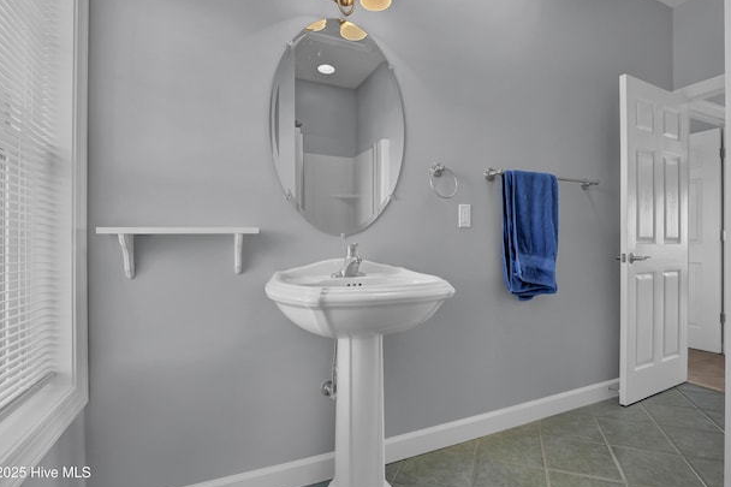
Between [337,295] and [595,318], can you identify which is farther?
[595,318]

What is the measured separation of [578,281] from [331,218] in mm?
1588

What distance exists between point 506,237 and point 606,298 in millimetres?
972

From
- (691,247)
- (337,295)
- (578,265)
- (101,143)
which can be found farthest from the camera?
(691,247)

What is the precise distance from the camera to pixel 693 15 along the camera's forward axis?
8.30 ft

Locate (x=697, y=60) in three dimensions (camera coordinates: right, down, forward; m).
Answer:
(2.27, -1.25, 2.51)

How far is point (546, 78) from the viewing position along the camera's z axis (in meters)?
2.09

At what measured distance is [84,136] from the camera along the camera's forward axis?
1234mm

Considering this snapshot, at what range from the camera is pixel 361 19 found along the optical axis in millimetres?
1621

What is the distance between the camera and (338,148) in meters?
1.62

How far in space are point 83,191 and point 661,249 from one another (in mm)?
3032

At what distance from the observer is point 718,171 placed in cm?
316

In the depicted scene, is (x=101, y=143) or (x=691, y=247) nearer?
(x=101, y=143)

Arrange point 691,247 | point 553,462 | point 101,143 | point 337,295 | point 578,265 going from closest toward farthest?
point 337,295 → point 101,143 → point 553,462 → point 578,265 → point 691,247

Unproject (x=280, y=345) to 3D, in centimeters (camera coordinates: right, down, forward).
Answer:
(-34, 41, 151)

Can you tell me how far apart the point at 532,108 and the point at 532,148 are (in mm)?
220

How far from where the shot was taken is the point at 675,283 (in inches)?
96.2

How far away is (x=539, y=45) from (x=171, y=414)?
2.51 metres

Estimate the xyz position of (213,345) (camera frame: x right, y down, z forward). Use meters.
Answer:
(-0.57, 0.39, 1.41)

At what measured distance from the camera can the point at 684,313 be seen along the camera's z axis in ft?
8.25

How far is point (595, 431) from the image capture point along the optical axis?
6.35ft

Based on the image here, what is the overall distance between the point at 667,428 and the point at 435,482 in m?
1.35

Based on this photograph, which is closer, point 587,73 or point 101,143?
point 101,143
